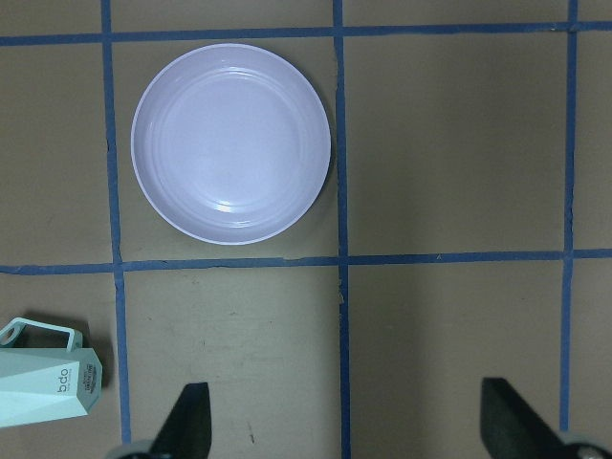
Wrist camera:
Operator: Give me the direct distance from the point at (313, 275) to the point at (334, 89). [centimetres] Format: JSON
Robot: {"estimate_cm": 19.8}
Operator: Depth to the point at (195, 425), please. [centimetres] Format: JSON
Robot: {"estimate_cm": 13.0}
Operator: Looking at this photo, what's the depth of the point at (597, 59), in centimetres? Format: JSON
Robot: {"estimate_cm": 46.2}
Operator: Say how far the point at (597, 59) is from the point at (7, 365). [centimetres] Format: JSON
Robot: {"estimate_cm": 67.1}
Operator: distance camera the point at (178, 319)
[centimetres] Format: JSON
Robot: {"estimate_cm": 48.1}
Operator: Taking depth into account, what's the distance between the point at (170, 54) and the point at (195, 425), in centimetres? Format: JSON
Robot: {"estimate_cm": 42.5}
